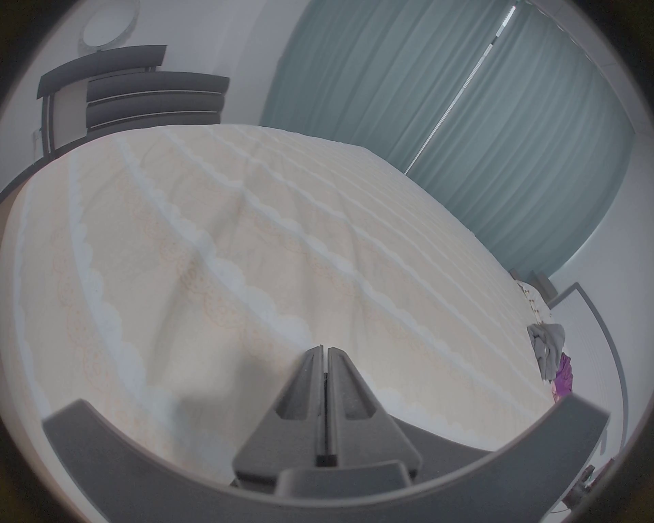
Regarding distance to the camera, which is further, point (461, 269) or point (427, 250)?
point (461, 269)

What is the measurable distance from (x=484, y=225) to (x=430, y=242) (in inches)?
51.31

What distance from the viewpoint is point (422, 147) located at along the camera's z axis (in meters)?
1.085

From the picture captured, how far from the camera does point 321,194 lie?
0.241 meters

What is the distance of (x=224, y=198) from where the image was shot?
15.1cm

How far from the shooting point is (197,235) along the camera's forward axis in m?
0.112

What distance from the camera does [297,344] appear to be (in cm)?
9.9

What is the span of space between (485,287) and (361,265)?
410 millimetres

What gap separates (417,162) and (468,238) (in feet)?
2.716

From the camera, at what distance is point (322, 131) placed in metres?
1.430

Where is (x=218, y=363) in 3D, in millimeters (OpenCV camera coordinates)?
(-55, 52, 73)

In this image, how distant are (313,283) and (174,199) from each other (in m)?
0.146

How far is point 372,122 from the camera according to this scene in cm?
117.4

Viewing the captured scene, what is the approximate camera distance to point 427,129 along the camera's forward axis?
995 mm

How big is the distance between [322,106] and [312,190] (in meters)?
1.685

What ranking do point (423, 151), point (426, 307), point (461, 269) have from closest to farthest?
point (426, 307) < point (461, 269) < point (423, 151)

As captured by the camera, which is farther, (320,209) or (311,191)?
(311,191)

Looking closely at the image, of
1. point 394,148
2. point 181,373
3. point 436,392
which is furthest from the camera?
point 394,148

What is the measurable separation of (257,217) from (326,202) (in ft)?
0.350

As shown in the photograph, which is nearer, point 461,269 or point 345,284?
point 345,284

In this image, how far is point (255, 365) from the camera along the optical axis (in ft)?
0.267

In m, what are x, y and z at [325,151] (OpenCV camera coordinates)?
(-0.004, -0.318, 0.457)

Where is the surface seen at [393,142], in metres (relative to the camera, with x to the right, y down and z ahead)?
(0.526, -0.940, 1.182)
